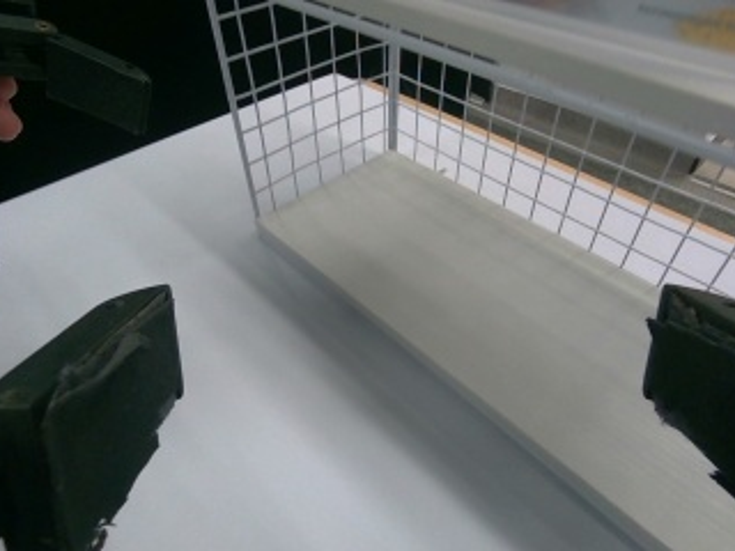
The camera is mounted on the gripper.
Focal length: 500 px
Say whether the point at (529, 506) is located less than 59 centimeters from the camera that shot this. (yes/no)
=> yes
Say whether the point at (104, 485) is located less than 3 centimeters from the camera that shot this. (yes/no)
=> no
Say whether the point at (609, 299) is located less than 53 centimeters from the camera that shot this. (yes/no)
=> yes
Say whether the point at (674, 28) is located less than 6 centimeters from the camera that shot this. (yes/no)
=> no
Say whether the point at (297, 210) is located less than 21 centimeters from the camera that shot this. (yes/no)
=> no
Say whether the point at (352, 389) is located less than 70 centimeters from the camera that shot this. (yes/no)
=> yes
